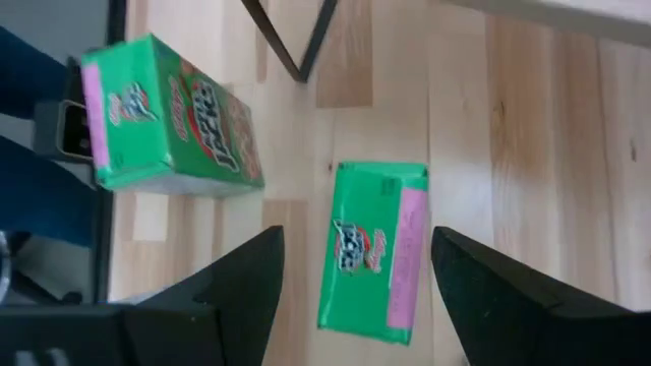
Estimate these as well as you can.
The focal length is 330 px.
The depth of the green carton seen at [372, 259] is 5.0 in.
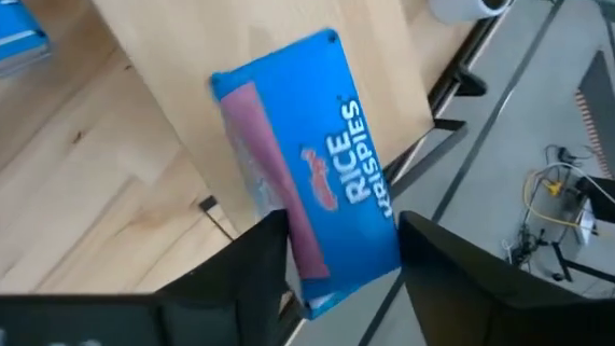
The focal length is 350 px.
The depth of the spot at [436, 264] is 3.1 in.
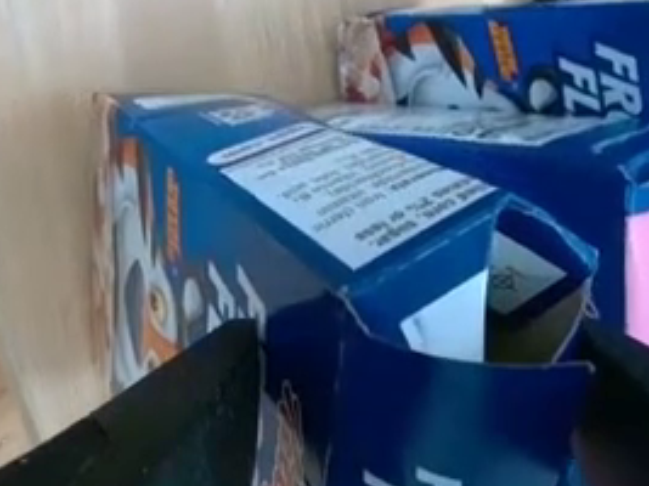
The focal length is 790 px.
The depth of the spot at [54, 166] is 7.3 in.
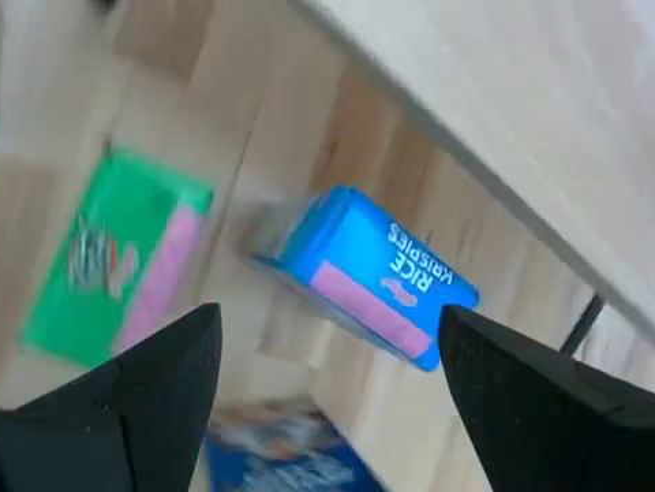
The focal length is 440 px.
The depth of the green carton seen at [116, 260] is 5.2 in.
